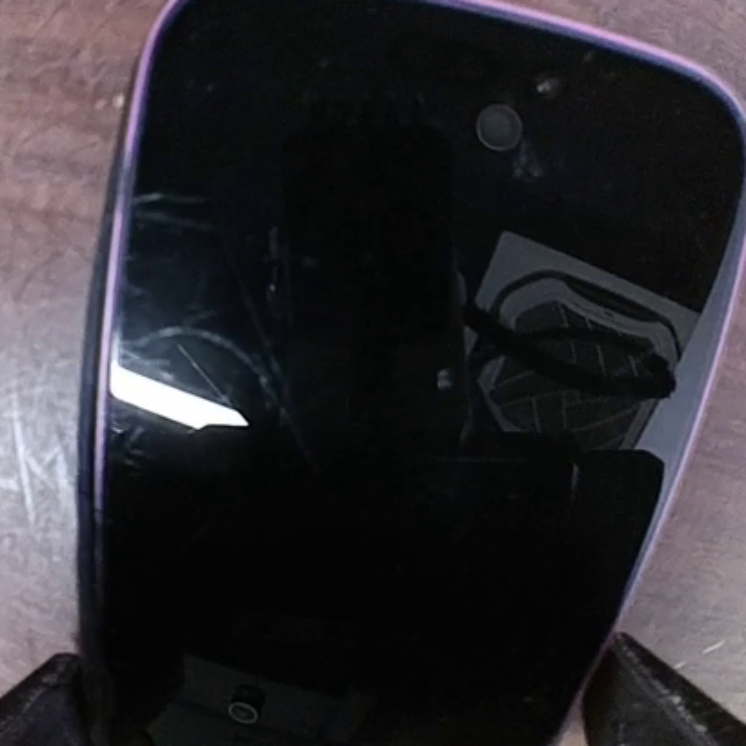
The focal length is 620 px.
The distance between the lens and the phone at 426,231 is 8.0cm.
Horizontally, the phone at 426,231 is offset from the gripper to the right.
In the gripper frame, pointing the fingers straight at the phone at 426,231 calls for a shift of 1.1cm to the right and 7.0cm up.
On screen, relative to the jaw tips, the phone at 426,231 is higher.
